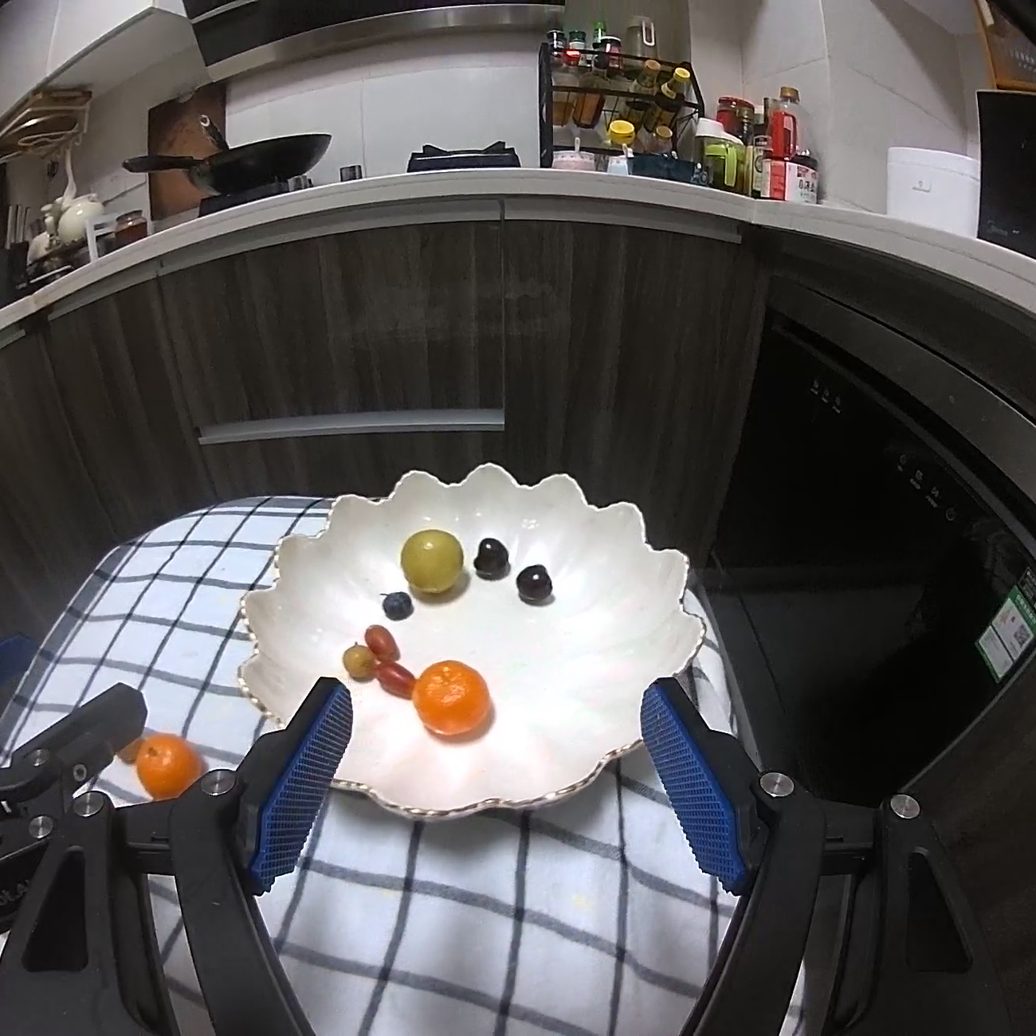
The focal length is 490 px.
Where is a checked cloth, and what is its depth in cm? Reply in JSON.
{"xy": [474, 892], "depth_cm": 21.0}
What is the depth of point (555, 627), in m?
0.35
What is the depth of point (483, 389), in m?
0.76
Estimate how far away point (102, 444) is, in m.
0.80
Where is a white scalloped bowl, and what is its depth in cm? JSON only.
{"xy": [569, 717], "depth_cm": 28.7}
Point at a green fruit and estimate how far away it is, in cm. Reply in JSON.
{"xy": [433, 562], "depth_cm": 35.4}
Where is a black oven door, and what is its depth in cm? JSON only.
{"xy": [888, 558], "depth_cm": 38.5}
